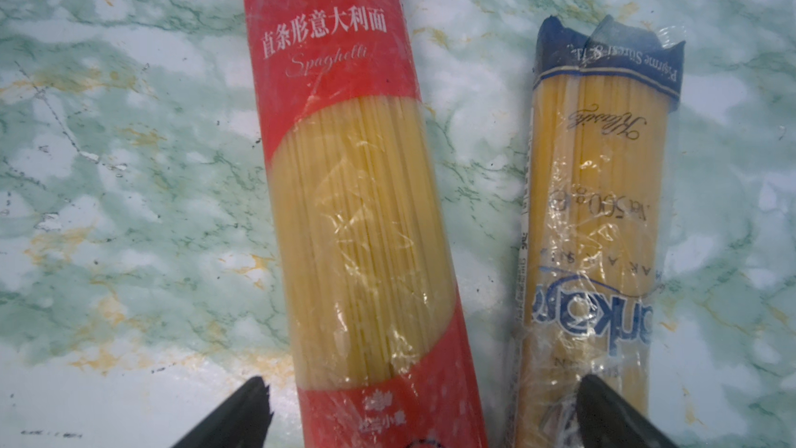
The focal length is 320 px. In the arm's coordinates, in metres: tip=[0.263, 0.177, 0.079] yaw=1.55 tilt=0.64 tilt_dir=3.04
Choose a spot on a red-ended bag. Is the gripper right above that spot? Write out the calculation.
Red-ended bag: at (350, 182)
Where the gripper would land: (412, 361)
Gap right in the picture ~ -0.026 m
Gap up in the picture ~ 0.069 m
Picture right, in the arm's axes = (cos(yaw), sin(yaw)) = (cos(1.55), sin(1.55)) = (0.021, 1.000)
Picture up, in the arm's axes = (-sin(yaw), cos(yaw)) = (-1.000, 0.021)
Move = gap right * picture right + gap up * picture up = -0.026 * (0.021, 1.000) + 0.069 * (-1.000, 0.021) = (-0.070, -0.025) m
Goal = tip + move = (0.263, 0.177) + (-0.070, -0.025) = (0.193, 0.152) m
Distance to move = sqrt((-0.070)**2 + (-0.025)**2) = 0.074 m
Lined up (within 0.02 m)? 0.074 >= 0.02, so no
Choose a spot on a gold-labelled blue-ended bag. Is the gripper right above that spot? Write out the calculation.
Gold-labelled blue-ended bag: at (597, 206)
Where the gripper would land: (412, 361)
Gap right in the picture ~ 0.081 m
Gap up in the picture ~ 0.059 m
Picture right, in the arm's axes = (cos(yaw), sin(yaw)) = (cos(1.55), sin(1.55)) = (0.021, 1.000)
Picture up, in the arm's axes = (-sin(yaw), cos(yaw)) = (-1.000, 0.021)
Move = gap right * picture right + gap up * picture up = 0.081 * (0.021, 1.000) + 0.059 * (-1.000, 0.021) = (-0.057, 0.082) m
Goal = tip + move = (0.263, 0.177) + (-0.057, 0.082) = (0.206, 0.259) m
Distance to move = sqrt((-0.057)**2 + 0.082**2) = 0.100 m
Lined up (within 0.02 m)? 0.100 >= 0.02, so no
